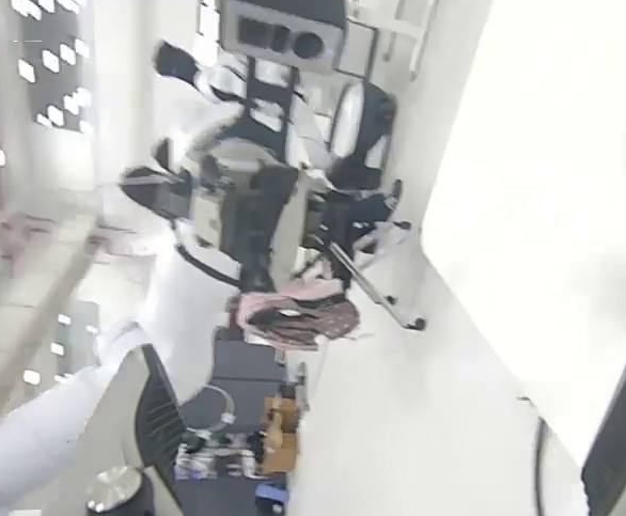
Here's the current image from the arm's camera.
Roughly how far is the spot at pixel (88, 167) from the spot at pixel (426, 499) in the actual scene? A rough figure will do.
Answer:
about 6.7m
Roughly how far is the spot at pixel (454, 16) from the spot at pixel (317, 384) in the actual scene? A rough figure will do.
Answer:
about 2.9m
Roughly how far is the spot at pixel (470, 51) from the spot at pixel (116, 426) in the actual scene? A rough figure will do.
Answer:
about 2.4m
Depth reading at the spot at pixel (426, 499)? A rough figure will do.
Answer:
about 1.9m
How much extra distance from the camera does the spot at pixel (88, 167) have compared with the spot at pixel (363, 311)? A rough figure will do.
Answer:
about 4.1m
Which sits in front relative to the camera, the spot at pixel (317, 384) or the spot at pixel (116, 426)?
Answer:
the spot at pixel (116, 426)
